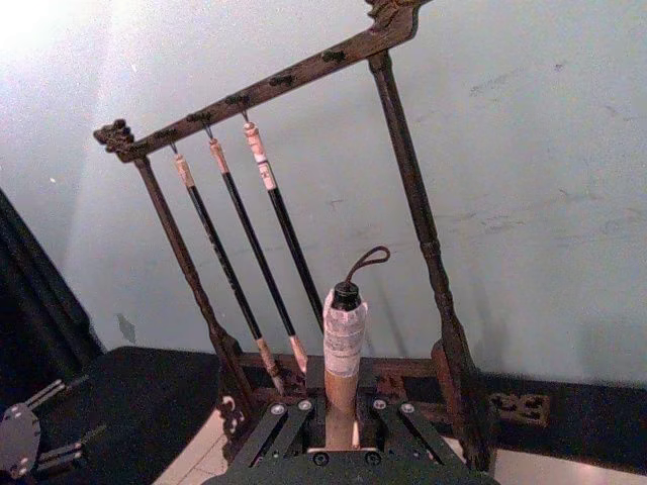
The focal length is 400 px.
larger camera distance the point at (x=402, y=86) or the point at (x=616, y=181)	point at (x=402, y=86)
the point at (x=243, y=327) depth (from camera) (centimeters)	62
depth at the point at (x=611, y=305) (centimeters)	34
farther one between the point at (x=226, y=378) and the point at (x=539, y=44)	point at (x=226, y=378)
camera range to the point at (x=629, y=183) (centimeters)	29
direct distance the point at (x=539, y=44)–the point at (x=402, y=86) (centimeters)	10
